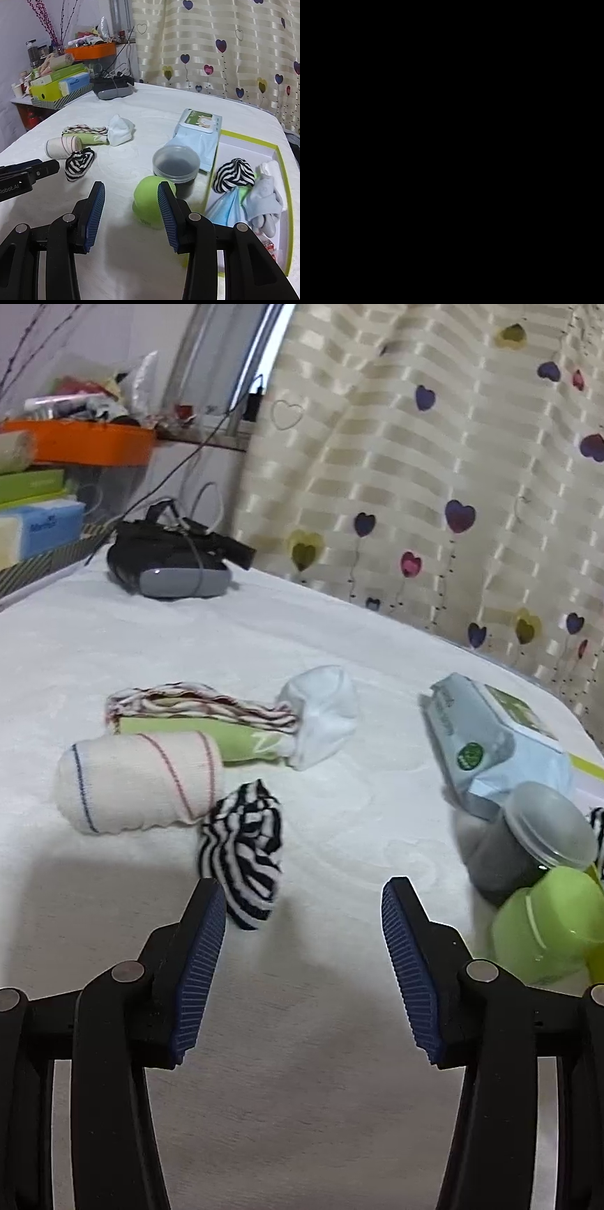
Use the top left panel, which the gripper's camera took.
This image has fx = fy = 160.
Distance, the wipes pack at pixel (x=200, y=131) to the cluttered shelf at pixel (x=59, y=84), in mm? roughly 619 mm
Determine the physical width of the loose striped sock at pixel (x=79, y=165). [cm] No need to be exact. 4 cm, roughly.
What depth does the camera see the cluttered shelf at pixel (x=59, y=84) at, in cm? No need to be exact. The depth is 64 cm.
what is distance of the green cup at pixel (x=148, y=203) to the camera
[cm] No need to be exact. Close to 18 cm.
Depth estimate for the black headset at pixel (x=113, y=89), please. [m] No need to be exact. I'd estimate 0.56 m.
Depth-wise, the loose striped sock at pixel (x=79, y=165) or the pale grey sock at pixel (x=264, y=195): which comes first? I'd say the pale grey sock.
